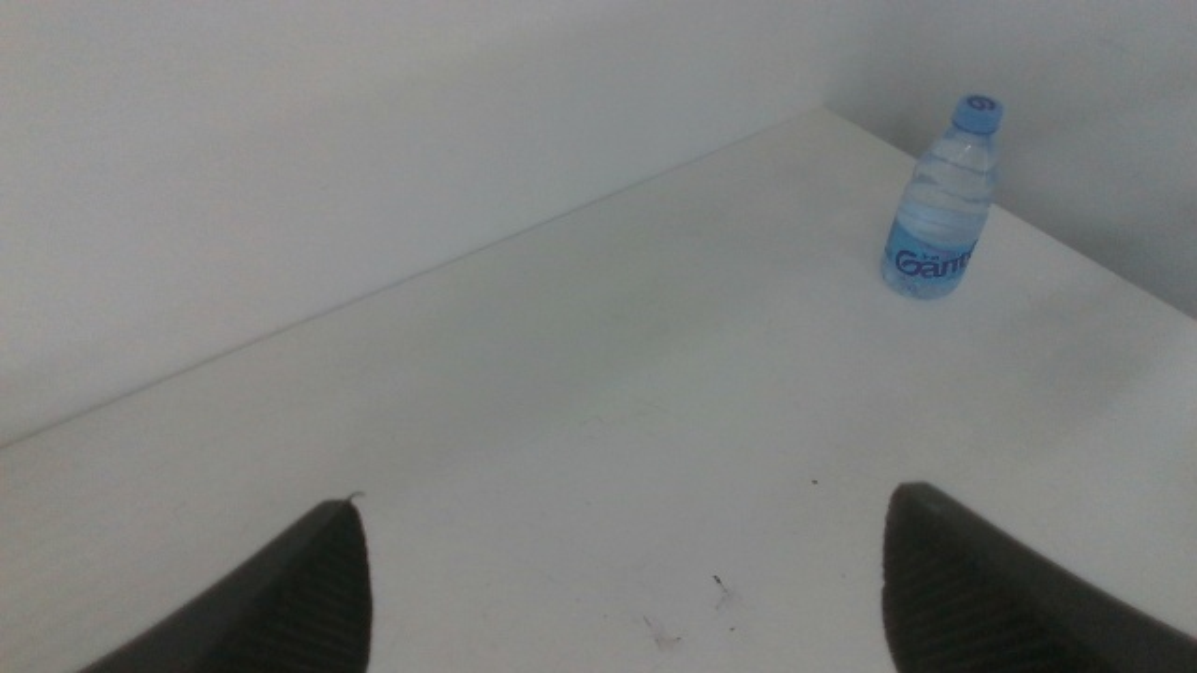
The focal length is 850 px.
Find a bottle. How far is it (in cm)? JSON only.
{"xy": [941, 215], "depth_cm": 61.8}
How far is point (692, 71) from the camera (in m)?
0.77
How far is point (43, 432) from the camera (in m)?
0.60
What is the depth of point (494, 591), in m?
0.51
